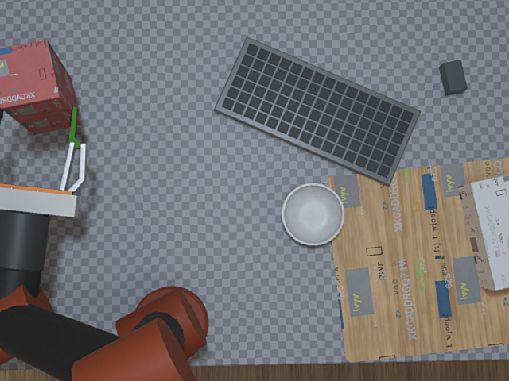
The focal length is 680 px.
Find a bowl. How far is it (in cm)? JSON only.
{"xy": [312, 214], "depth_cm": 107.1}
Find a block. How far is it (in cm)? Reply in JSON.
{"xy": [452, 77], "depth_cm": 106.8}
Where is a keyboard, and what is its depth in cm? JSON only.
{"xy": [317, 111], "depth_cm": 107.3}
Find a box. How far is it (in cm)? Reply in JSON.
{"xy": [36, 87], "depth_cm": 83.4}
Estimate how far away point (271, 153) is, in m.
1.087
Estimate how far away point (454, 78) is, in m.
1.068
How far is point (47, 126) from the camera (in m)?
0.982
